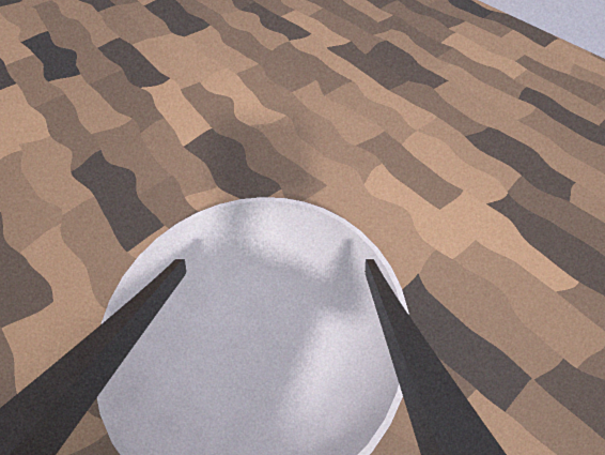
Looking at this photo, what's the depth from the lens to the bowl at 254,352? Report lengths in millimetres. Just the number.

194

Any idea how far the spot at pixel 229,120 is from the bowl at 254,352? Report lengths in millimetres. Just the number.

203

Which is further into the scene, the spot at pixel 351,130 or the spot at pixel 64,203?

spot at pixel 351,130

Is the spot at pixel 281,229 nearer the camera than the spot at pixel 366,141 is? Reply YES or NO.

YES

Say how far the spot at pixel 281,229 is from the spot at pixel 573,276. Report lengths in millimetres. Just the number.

198

